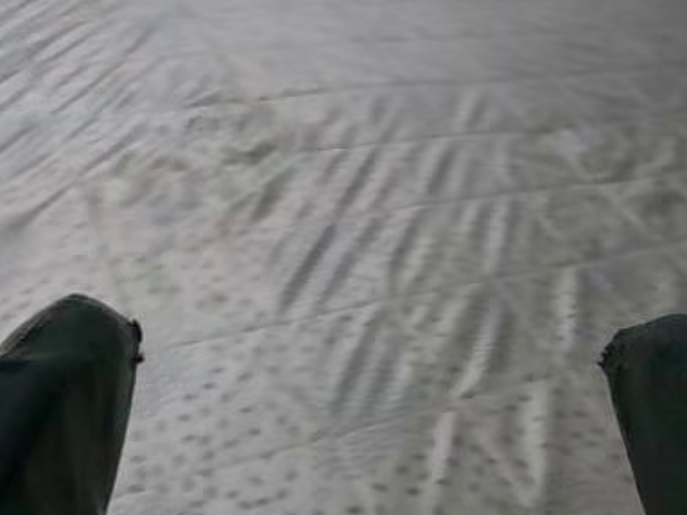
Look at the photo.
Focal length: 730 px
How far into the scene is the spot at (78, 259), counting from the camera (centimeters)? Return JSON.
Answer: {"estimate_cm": 55.6}
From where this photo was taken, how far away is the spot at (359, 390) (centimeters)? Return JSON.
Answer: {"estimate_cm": 51.1}
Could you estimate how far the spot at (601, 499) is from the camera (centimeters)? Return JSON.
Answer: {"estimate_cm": 48.0}
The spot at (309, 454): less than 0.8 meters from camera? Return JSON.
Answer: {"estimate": true}
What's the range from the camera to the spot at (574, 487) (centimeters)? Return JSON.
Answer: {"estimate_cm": 48.4}
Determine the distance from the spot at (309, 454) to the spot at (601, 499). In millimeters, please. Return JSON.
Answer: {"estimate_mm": 197}
